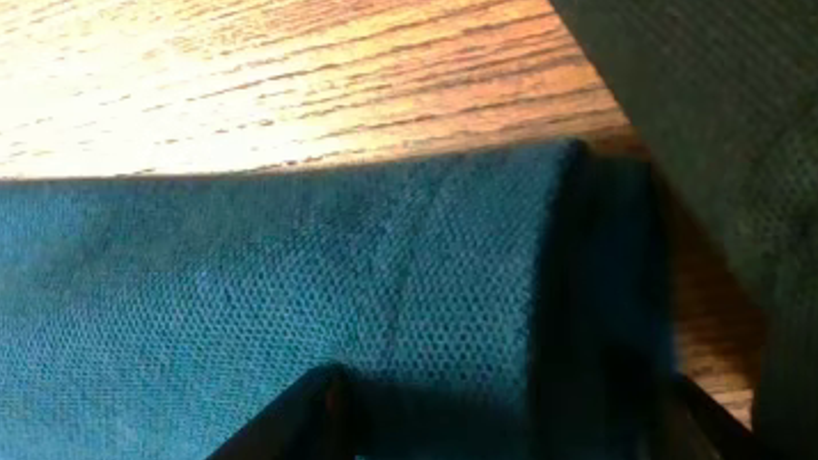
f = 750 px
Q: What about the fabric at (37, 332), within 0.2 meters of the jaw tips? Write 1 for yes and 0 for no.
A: 1
